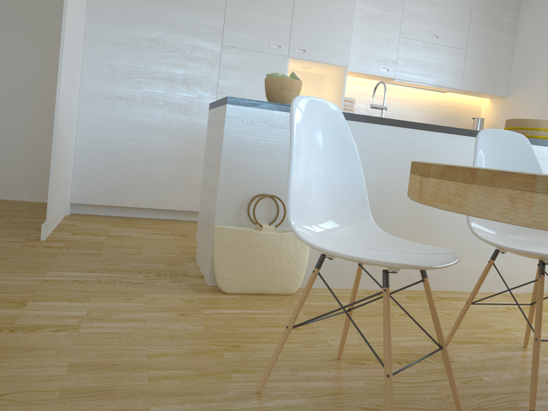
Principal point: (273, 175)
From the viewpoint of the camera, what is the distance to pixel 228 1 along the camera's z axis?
160 inches

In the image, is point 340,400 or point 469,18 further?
point 469,18

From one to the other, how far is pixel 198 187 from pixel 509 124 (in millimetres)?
2471

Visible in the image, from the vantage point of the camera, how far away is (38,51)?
423 centimetres

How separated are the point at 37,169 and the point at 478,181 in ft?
14.4

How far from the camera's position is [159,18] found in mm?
3914

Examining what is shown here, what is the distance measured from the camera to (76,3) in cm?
322

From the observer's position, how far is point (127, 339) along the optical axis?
1661 millimetres

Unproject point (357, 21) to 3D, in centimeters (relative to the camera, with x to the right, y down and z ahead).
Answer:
(81, -150, 461)

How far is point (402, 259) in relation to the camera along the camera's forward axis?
1329mm

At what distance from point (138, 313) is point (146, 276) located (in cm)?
53

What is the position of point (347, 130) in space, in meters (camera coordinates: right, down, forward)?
(0.25, -0.15, 1.62)

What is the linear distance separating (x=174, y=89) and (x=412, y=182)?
3.44 meters

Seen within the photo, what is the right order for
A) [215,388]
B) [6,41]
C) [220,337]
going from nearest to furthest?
[215,388]
[220,337]
[6,41]

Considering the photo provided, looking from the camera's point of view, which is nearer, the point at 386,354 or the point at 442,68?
the point at 386,354

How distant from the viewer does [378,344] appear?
186 cm

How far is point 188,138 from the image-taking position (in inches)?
160

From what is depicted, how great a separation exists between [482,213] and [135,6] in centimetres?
379

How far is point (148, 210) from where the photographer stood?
162 inches

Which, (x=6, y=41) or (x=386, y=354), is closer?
(x=386, y=354)

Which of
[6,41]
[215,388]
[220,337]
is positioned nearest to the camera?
[215,388]

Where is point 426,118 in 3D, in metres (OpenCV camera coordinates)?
(1.73, -0.65, 5.37)

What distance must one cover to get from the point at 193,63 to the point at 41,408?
3213mm
